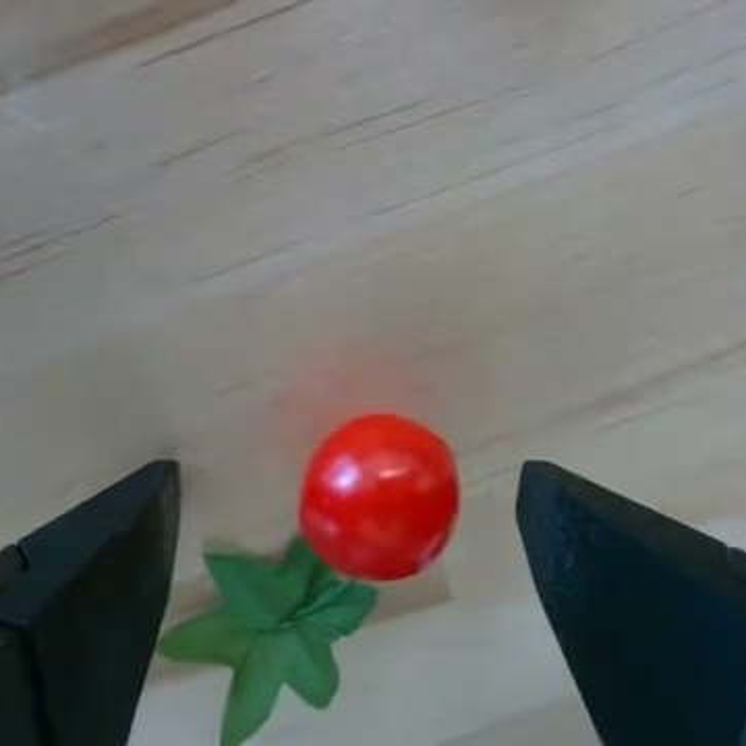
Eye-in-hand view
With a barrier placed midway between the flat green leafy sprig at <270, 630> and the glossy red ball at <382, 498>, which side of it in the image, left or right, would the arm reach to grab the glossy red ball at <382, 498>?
right
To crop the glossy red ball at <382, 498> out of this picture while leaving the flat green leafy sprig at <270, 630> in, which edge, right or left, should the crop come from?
right
